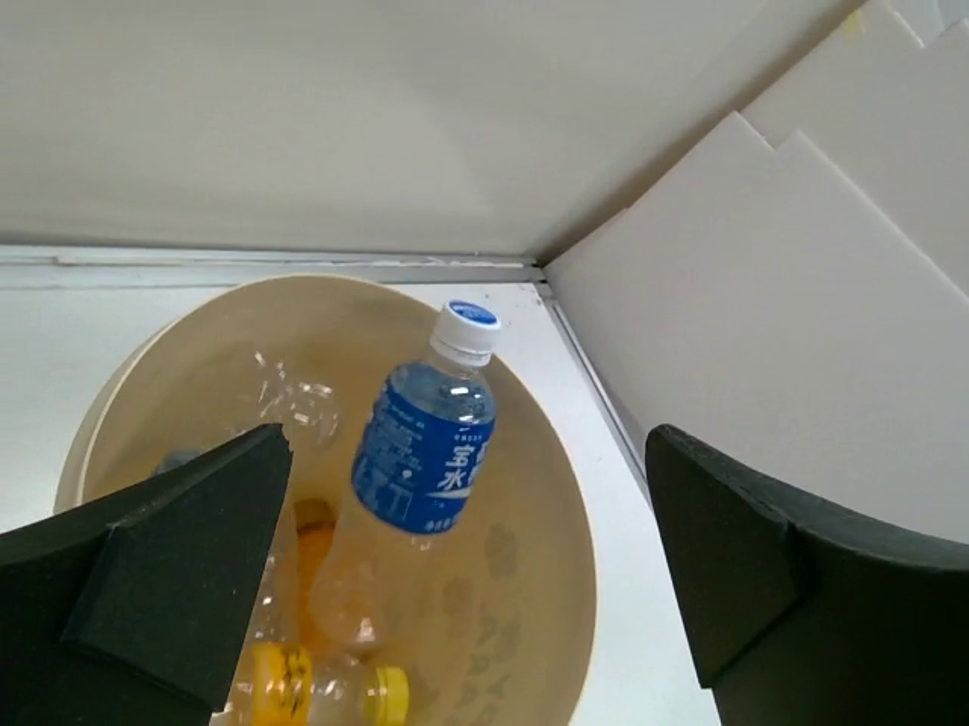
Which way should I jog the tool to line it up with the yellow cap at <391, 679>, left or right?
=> Left.
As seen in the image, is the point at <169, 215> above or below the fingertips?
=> Above.
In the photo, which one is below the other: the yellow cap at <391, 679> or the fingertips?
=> The yellow cap at <391, 679>.
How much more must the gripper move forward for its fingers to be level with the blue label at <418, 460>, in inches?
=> 2.9 inches.
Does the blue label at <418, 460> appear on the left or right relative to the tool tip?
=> Left.
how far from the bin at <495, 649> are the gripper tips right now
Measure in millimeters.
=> 225 millimeters.
